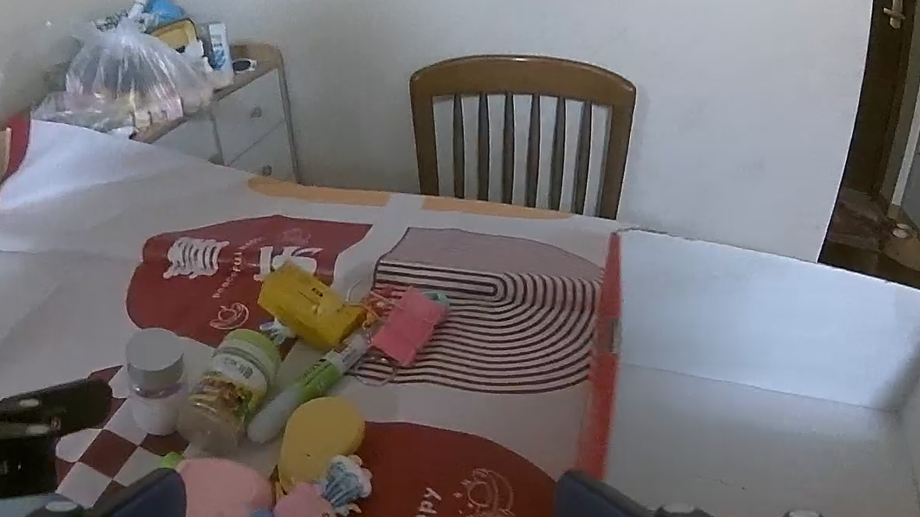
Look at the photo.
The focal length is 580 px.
The span of the toy seen at (x=296, y=297) from edge to edge is 4.2 cm.
Physically, the toy seen at (x=296, y=297) is about 7.5 cm in length.
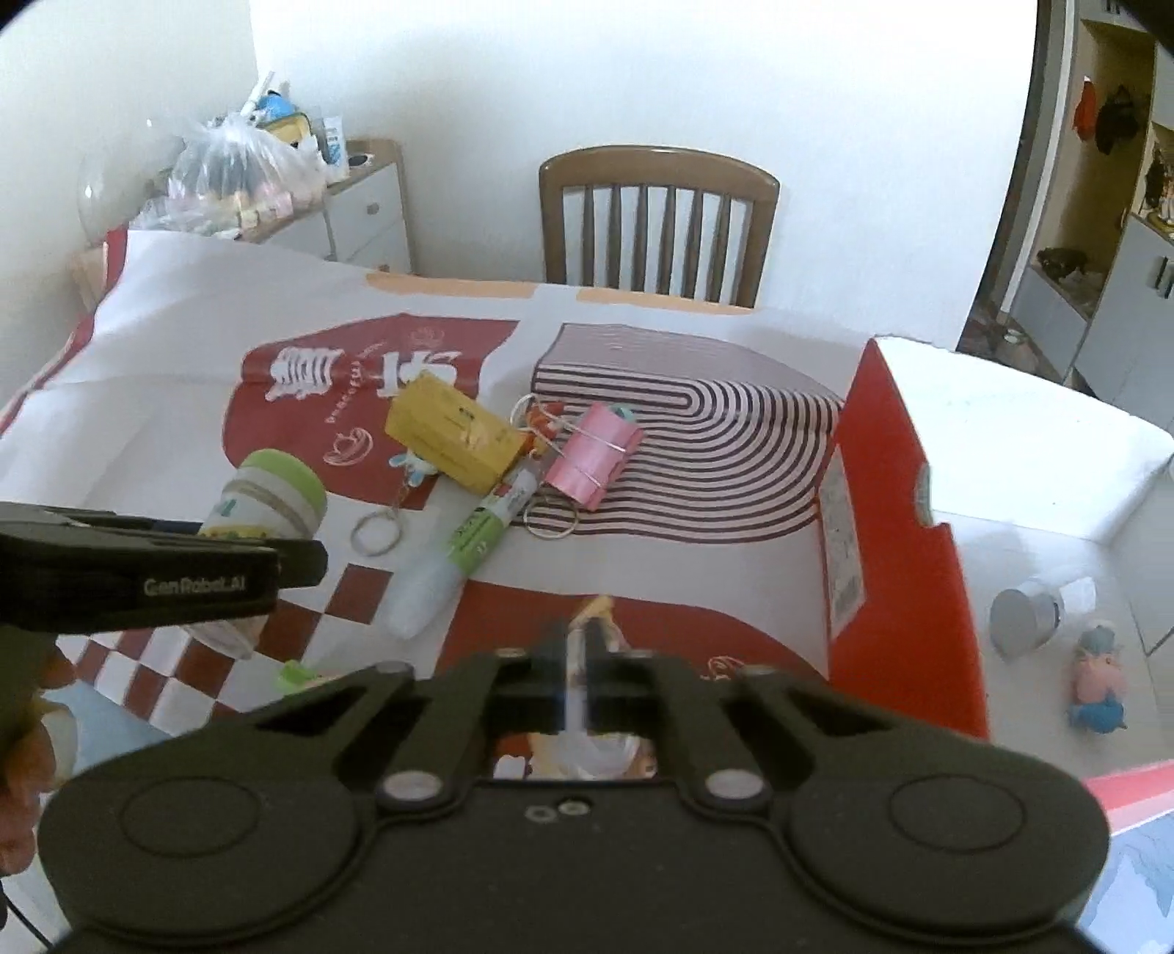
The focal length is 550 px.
The span of the yellow box from edge to edge is 4.1 cm.
Physically, the yellow box is about 7.2 cm in length.
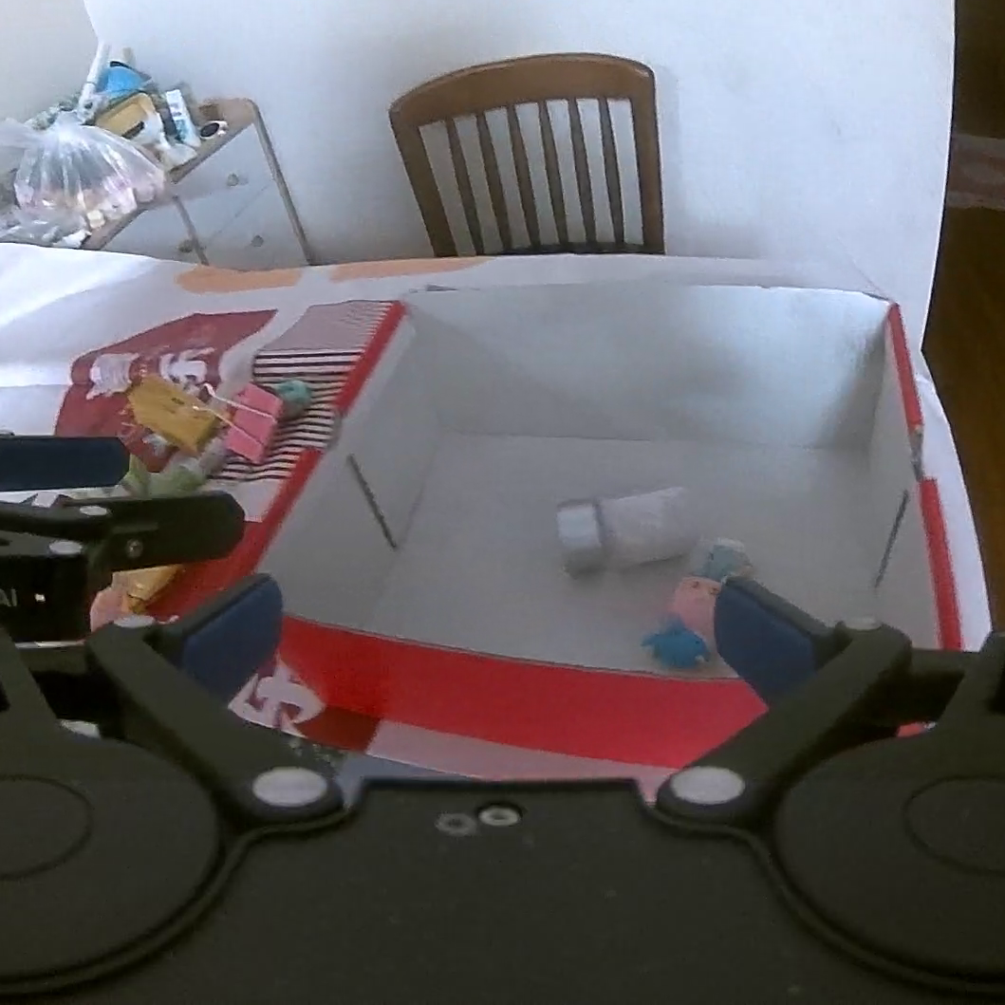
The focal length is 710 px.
The span of the small jar from edge to edge is 3.5 cm.
Physically, the small jar is about 6.7 cm in length.
